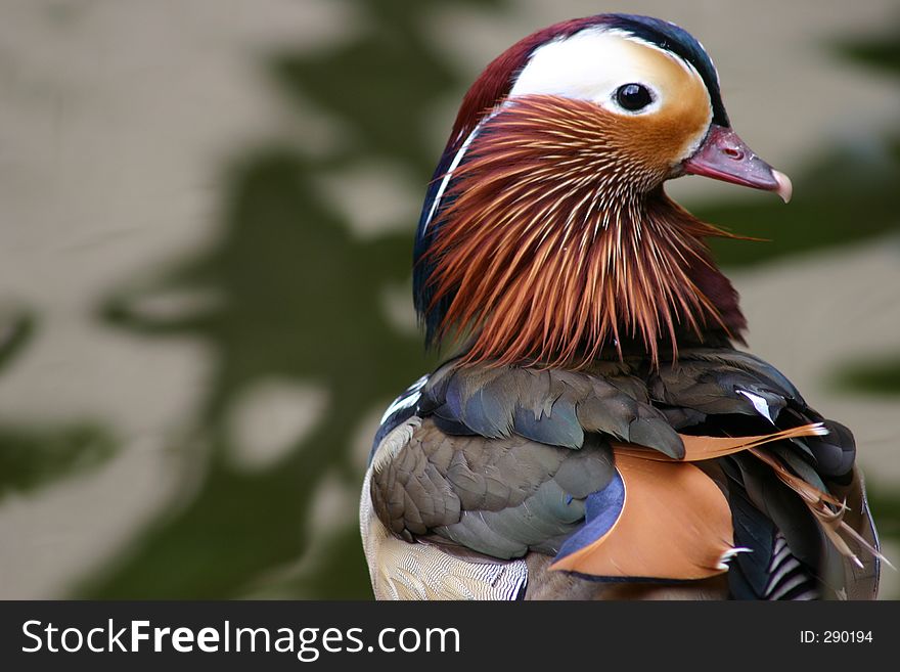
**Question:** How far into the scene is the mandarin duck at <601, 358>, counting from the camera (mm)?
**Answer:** 464mm

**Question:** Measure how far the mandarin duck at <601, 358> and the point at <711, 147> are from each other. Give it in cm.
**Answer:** 6.9cm

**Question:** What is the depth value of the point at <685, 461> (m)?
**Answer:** 0.422m

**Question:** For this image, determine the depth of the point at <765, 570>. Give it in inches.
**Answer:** 16.5in

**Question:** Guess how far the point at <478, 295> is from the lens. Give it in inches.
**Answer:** 18.7in

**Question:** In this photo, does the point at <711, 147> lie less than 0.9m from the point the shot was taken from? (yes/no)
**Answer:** yes

